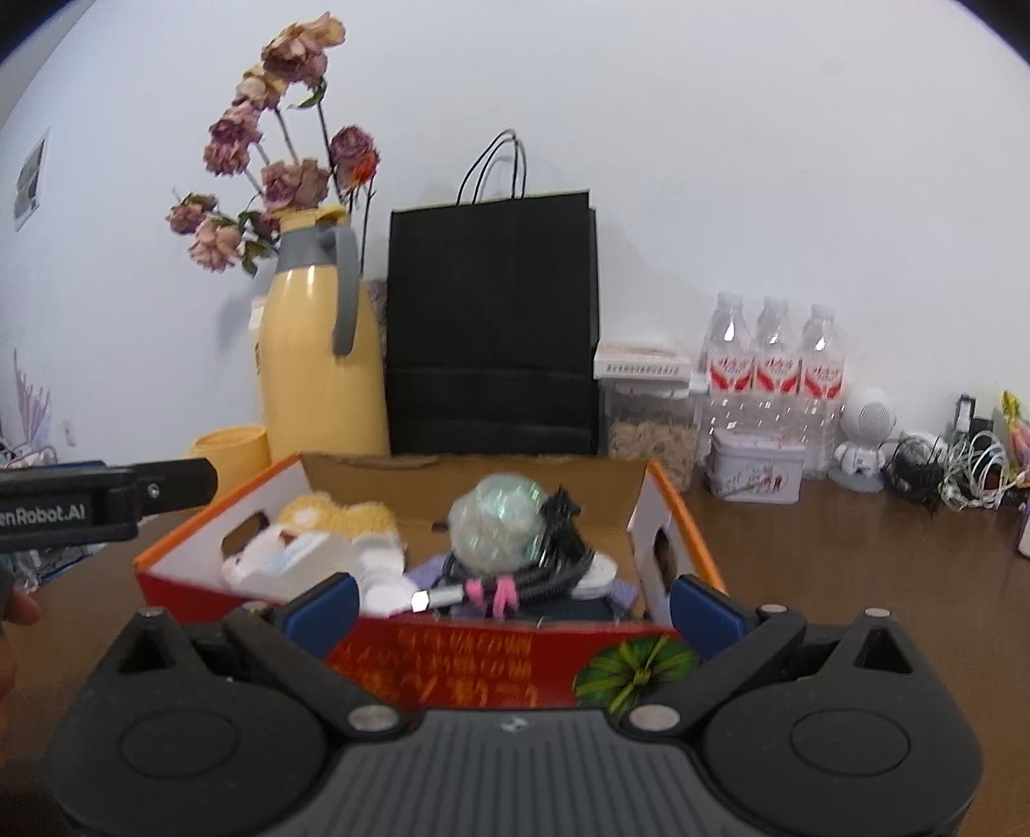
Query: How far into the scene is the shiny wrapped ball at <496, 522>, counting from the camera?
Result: 25.3 cm from the camera.
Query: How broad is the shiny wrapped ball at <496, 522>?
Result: I'd say 5.3 cm.
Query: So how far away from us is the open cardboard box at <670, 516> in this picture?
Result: That's 30.6 cm.
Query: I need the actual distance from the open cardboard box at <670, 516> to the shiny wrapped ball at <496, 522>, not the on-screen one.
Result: Just about 12.5 cm.
